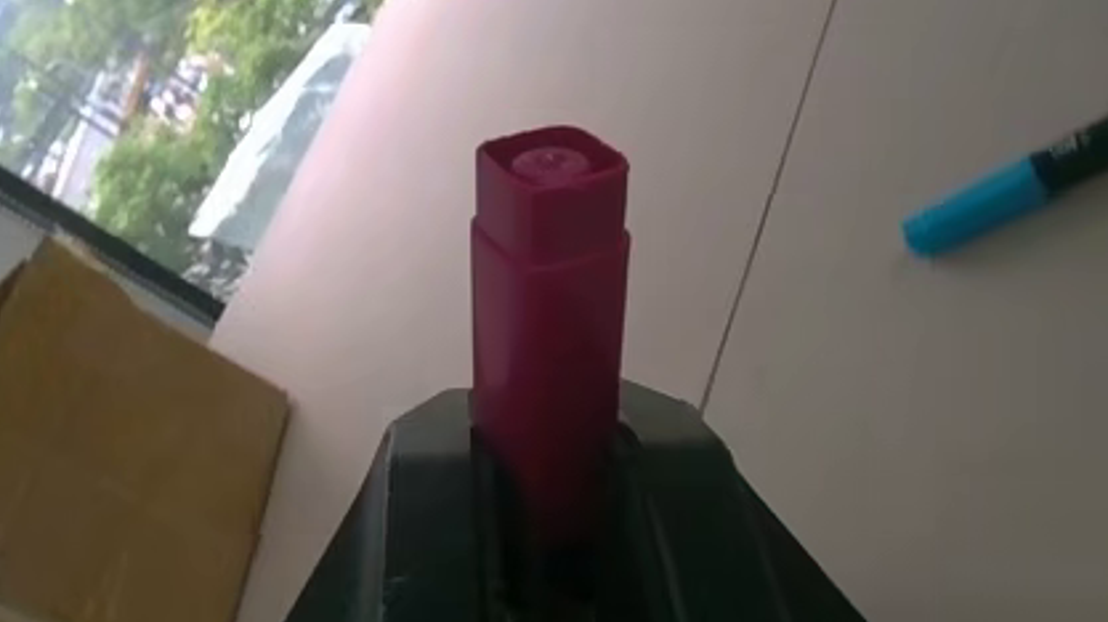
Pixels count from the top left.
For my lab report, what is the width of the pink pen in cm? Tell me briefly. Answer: Approximately 1.1 centimetres.
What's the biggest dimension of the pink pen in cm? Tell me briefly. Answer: Roughly 3.2 centimetres.
